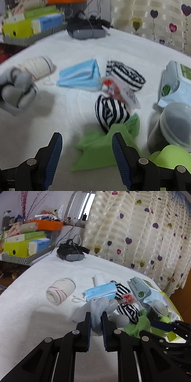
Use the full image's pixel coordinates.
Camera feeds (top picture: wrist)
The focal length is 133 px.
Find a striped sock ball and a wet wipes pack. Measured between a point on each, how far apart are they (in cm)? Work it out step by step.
Striped sock ball: pixel (111, 113), depth ≈ 17.6 cm
Wet wipes pack: pixel (185, 87), depth ≈ 15.9 cm
Offset across the image ≈ 12.4 cm
Depth offset = 17.6 − 15.9 = 1.7 cm
Straight-line distance = √(offset across the image² + depth offset²) = √(12.4² + 1.7²) = 12.5 cm
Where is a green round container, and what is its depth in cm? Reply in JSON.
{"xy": [173, 159], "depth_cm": 9.6}
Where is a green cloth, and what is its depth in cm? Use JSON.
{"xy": [97, 149], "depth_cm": 14.6}
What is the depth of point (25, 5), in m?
0.513
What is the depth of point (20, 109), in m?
0.142
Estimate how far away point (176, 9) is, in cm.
42.1
